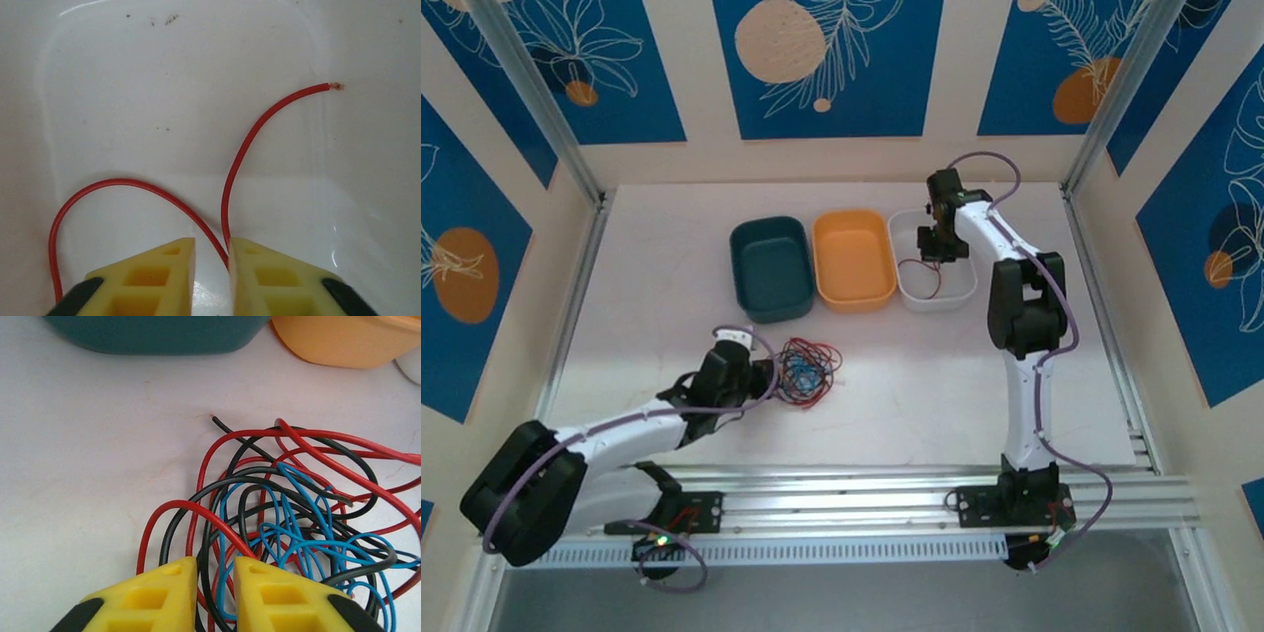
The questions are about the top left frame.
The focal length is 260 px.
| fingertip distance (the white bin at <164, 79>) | 7.3 cm |
